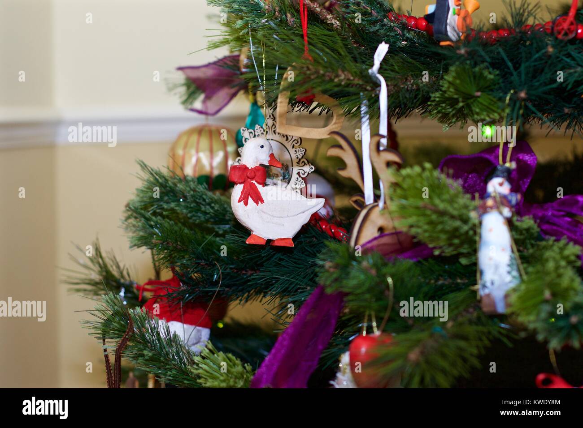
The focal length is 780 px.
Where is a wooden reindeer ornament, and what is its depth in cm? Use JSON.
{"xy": [370, 212], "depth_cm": 49.1}
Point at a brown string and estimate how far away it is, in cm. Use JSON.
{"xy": [117, 363], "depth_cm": 55.5}
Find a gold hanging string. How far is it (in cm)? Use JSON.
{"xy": [477, 247], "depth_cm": 44.7}
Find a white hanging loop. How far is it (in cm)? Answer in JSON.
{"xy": [367, 126], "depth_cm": 52.0}
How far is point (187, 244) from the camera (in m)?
0.607
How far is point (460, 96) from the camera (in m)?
0.471
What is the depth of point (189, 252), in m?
0.605
